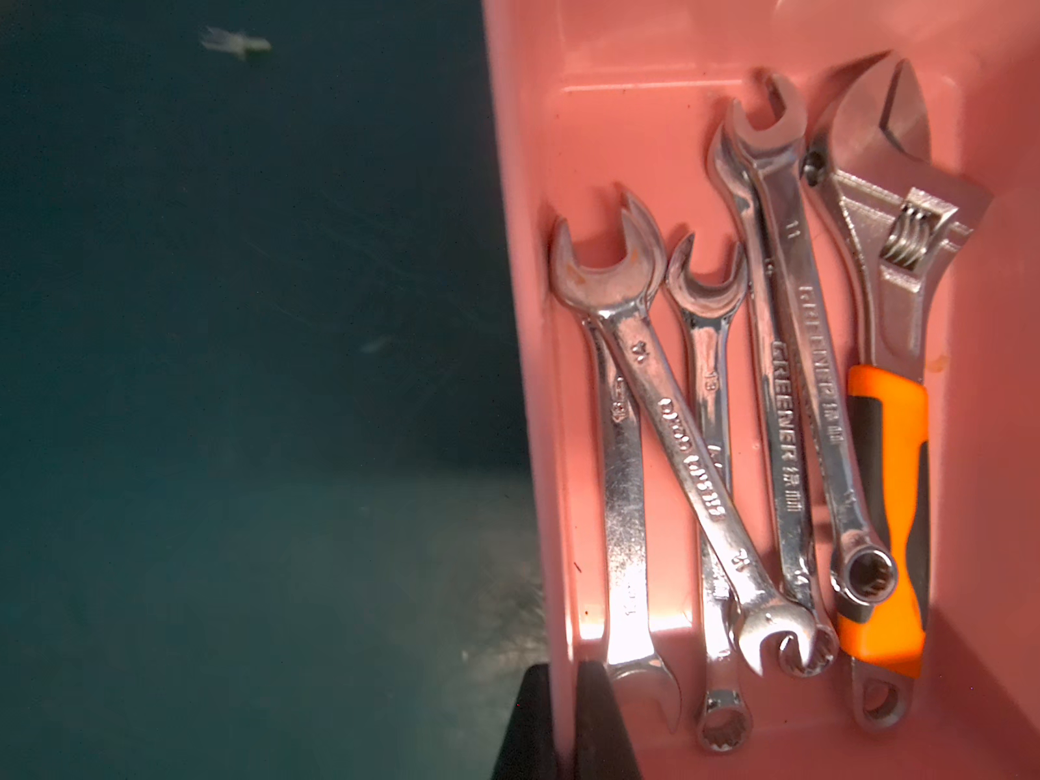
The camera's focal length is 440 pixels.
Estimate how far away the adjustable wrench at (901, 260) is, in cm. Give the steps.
Real size ≈ 15.4 cm
Edge pixels: (886, 57), (928, 598)
Apparent size = √((928 - 886)² + (598 - 57)²) = 543 px
Depth = focal length · real size / apparent size = 440 · 15.4 / 543 = 12.5 cm
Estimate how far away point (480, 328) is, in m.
0.142
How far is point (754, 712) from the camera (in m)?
0.156
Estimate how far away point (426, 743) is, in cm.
16.2
